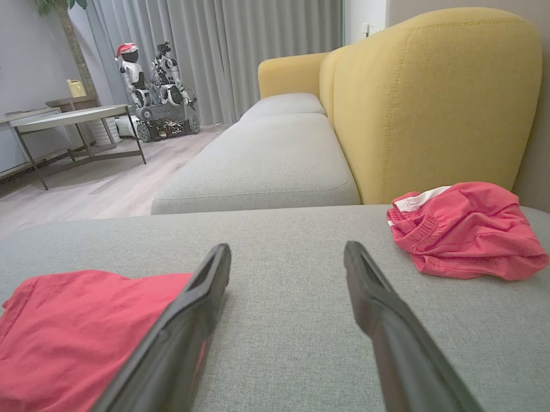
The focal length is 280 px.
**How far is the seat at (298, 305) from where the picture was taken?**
The seat at (298, 305) sits about 29cm away.

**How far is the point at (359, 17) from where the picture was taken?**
The point at (359, 17) sits about 234cm away.

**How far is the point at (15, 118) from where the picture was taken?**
The point at (15, 118) sits about 214cm away.

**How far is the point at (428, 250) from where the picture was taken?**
The point at (428, 250) sits about 32cm away.

